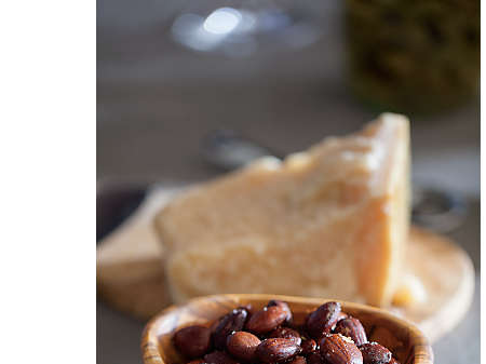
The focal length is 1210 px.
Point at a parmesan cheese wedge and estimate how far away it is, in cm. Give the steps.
Pixel: (297, 221)
Edge pixels: (165, 258), (409, 191)
Size in the image = √((409 - 165)² + (258 - 191)²) = 253 px
Real size ≈ 13.8 cm
Depth = focal length · real size / size in the image = 1210 · 13.8 / 253 = 66.0 cm
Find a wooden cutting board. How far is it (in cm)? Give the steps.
Pixel: (151, 294)
Edge pixels: (96, 261), (472, 284)
Size in the image = √((472 - 96)² + (284 - 261)²) = 377 px
Real size ≈ 22.0 cm
Depth = focal length · real size / size in the image = 1210 · 22.0 / 377 = 70.6 cm
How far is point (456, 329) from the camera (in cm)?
67.3
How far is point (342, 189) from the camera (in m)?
0.646
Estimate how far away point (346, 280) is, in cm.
65.0
